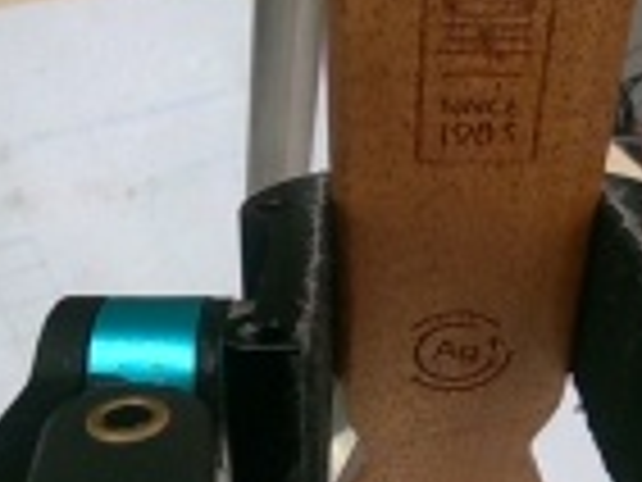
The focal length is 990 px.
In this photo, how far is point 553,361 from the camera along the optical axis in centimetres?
9.6

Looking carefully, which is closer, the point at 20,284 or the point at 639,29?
the point at 20,284

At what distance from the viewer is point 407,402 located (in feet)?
0.321

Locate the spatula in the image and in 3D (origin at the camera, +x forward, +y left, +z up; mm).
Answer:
(462, 361), at (96, -14, -12)

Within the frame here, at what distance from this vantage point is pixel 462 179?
88mm

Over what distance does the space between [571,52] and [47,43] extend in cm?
55.3

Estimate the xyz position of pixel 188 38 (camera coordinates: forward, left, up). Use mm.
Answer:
(608, 80, 125)

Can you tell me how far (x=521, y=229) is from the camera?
0.295 feet

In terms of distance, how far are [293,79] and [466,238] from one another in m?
0.172

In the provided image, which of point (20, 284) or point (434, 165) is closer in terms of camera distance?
point (434, 165)

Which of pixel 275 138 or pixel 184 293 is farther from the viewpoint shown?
pixel 184 293

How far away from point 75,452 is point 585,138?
0.050 metres

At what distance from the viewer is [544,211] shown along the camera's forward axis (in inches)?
3.52

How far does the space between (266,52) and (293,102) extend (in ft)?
0.048

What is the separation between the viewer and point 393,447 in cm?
10.0

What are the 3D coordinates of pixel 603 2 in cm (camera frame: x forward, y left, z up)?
(8.0, -2.3, 2.0)

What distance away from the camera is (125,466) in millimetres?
63

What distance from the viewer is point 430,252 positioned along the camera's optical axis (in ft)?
0.297
